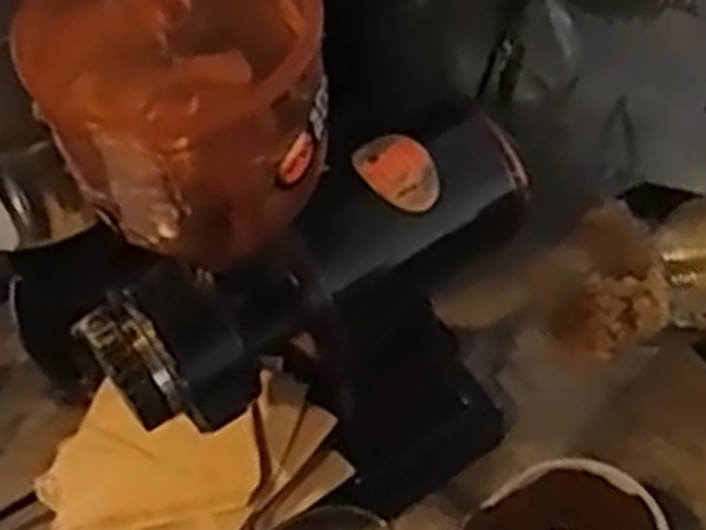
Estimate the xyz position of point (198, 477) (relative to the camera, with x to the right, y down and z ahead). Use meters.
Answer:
(-0.082, 0.113, 0.615)

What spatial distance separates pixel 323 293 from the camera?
530 mm

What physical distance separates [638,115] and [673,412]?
33.6cm

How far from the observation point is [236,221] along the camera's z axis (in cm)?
46.5

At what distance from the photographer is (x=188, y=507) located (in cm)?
61.2

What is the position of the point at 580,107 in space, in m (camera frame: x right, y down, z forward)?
(0.199, -0.138, 0.997)

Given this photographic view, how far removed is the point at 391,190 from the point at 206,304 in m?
0.100

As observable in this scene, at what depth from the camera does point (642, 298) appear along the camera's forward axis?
0.512 meters

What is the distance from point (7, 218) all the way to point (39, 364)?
7.30 inches

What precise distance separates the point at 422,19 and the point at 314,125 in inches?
14.31

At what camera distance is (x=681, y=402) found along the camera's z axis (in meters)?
0.748

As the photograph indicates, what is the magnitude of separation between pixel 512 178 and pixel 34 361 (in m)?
0.351

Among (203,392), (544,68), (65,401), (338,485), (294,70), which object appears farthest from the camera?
(544,68)

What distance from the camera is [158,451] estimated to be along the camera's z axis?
632 mm

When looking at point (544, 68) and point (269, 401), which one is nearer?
point (269, 401)

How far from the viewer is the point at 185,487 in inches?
24.23

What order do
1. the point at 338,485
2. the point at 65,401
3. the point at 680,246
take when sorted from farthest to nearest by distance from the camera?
the point at 65,401 → the point at 338,485 → the point at 680,246

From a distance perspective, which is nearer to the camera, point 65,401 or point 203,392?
point 203,392

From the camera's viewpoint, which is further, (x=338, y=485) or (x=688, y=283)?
(x=338, y=485)

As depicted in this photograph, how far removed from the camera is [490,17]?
0.787 meters

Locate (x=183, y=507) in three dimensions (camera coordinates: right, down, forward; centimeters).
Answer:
(-8.9, 12.8, 61.2)

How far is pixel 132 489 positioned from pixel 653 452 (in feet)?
0.985

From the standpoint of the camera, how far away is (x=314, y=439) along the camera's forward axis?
24.70 inches
